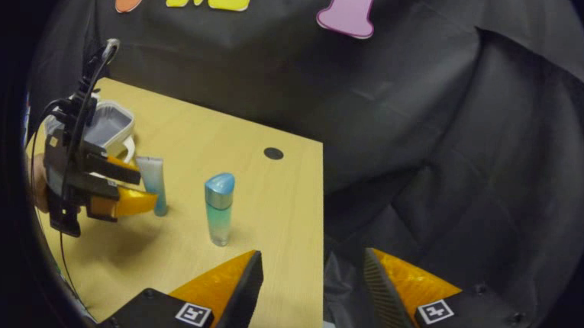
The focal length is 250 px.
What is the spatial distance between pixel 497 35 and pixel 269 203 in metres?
0.985

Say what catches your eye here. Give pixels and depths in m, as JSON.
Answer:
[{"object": "open suitcase", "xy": [111, 125], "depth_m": 0.520}, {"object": "tube", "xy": [154, 182], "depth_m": 0.340}, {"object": "bottle", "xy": [219, 209], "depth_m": 0.322}]

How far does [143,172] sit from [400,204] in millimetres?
976

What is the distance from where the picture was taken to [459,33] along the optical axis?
1.796 feet

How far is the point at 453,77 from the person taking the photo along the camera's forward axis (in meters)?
0.635

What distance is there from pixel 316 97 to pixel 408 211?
26.10 inches

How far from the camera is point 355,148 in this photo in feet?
2.764

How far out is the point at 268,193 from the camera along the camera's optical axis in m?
0.552

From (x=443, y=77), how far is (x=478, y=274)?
80.0 cm

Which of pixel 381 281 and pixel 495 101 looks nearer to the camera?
pixel 381 281

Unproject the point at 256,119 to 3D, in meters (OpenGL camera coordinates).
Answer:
(-0.122, 0.172, -0.809)

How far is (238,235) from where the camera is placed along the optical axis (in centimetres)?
43.1

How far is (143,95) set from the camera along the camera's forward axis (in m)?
0.737

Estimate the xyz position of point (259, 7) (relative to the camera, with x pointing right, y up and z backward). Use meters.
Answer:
(-0.110, 0.511, -0.557)

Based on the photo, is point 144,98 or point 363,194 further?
point 363,194

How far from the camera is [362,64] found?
0.646 metres

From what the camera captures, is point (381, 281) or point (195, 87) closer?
point (381, 281)

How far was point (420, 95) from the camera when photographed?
68.0cm
